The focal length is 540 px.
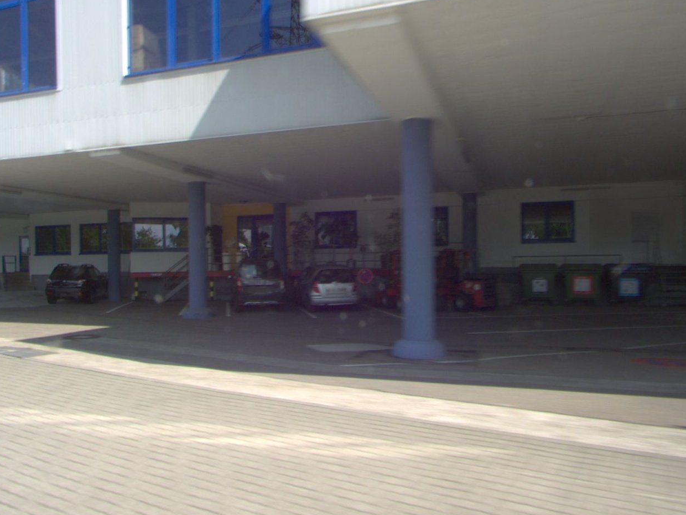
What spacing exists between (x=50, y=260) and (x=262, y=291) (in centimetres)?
1630

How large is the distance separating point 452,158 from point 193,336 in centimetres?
767

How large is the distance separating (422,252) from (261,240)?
21.2 meters

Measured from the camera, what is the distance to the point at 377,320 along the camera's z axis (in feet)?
53.6

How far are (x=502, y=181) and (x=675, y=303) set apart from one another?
695 centimetres

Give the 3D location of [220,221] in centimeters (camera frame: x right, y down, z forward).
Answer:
(-593, -169, 2607)

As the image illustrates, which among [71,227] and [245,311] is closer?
[245,311]

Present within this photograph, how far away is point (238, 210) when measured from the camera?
26003 millimetres

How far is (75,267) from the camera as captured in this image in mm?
23137

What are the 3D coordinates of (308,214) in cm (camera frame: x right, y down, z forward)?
(-157, -189, 2488)

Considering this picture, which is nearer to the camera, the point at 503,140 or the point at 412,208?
the point at 412,208

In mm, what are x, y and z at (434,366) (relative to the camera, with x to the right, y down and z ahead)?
(1492, 1725, 8967)

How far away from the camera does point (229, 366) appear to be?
8.51 metres

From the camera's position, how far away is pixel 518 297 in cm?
2070

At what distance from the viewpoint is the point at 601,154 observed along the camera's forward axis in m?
15.0

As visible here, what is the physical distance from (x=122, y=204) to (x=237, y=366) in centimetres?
1874

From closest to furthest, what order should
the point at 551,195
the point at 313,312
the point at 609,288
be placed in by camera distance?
the point at 313,312
the point at 609,288
the point at 551,195

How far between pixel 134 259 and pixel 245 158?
484 inches

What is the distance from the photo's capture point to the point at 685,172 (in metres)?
18.4

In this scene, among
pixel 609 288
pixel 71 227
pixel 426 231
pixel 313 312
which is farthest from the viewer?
pixel 71 227

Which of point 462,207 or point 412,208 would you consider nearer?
point 412,208

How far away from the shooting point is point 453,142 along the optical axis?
1197 centimetres

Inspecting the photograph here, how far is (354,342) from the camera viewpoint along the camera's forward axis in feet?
41.1
